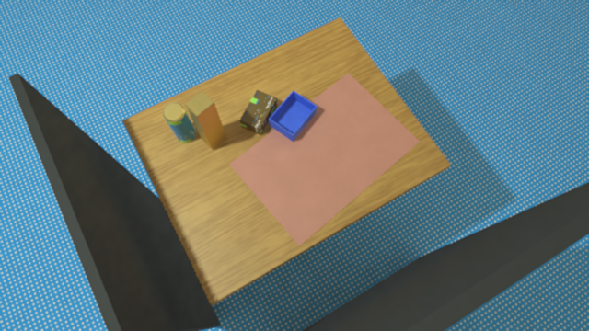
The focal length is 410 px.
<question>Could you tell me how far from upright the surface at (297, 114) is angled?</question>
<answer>90°</answer>
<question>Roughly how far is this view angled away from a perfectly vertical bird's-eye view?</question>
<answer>20°</answer>
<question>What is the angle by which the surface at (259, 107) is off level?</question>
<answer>0°</answer>
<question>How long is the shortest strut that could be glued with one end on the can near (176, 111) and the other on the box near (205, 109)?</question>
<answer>2 cm</answer>
